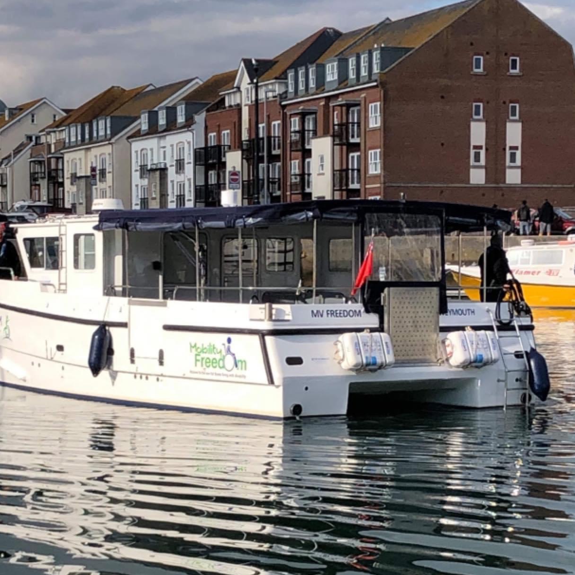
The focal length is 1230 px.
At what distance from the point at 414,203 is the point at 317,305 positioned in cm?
202

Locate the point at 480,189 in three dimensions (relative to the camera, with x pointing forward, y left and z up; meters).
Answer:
(70.03, -10.96, 5.57)

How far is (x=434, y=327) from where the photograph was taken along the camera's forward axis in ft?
54.1

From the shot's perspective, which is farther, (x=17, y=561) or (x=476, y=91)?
(x=476, y=91)

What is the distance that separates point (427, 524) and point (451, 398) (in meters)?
7.47

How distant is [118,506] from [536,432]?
261 inches

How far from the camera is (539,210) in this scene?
58.6 meters

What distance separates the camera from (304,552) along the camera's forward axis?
894cm

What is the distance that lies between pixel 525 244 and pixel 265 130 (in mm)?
35158

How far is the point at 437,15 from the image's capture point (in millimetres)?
72568

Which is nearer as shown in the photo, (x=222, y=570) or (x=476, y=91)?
(x=222, y=570)

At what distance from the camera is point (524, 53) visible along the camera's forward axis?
70719 millimetres

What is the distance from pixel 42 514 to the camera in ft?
33.2

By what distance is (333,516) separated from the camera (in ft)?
33.2

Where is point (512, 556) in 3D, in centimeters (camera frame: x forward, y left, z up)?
(888, -163, -194)

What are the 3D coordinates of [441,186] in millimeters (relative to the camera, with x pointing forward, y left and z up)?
(69438, -8677, 5713)

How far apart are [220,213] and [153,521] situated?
23.7 ft

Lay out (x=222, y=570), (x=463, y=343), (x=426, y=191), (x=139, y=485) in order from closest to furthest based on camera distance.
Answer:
(x=222, y=570), (x=139, y=485), (x=463, y=343), (x=426, y=191)

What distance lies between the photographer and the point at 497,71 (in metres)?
70.4

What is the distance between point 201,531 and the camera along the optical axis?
949cm

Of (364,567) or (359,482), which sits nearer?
(364,567)

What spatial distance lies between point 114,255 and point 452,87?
53743 millimetres

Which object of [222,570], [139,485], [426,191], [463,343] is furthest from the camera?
[426,191]
